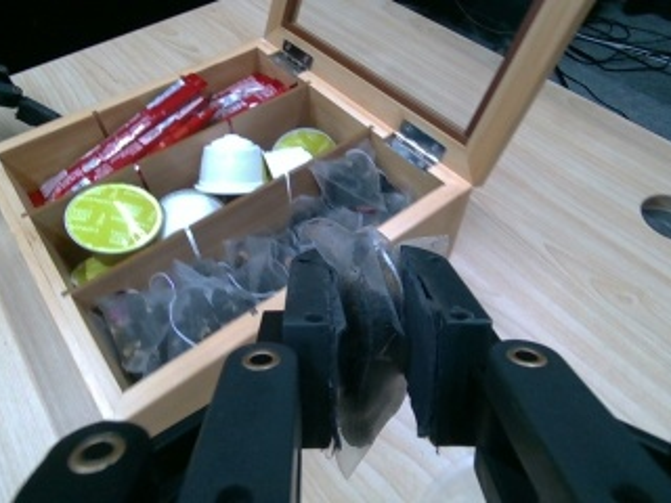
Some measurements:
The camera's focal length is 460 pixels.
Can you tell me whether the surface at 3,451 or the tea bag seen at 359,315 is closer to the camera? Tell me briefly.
The tea bag seen at 359,315.
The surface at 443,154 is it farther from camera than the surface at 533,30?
Yes
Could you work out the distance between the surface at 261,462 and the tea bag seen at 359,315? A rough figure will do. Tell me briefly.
My estimate is 5 centimeters.
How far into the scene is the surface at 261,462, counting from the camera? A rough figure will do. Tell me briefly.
That's 5 centimeters.
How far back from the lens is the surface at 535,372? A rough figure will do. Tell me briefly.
It's 7 centimeters away.
